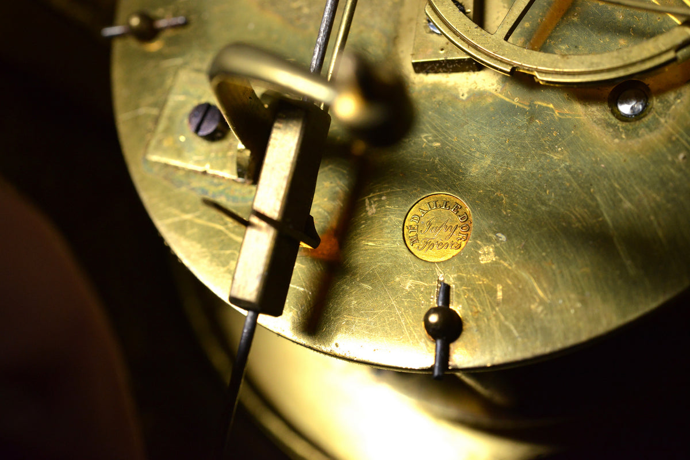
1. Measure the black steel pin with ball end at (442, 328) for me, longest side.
1.2 cm.
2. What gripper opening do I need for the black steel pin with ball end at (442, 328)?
0.4 cm.
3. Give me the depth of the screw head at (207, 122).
10.7 cm.
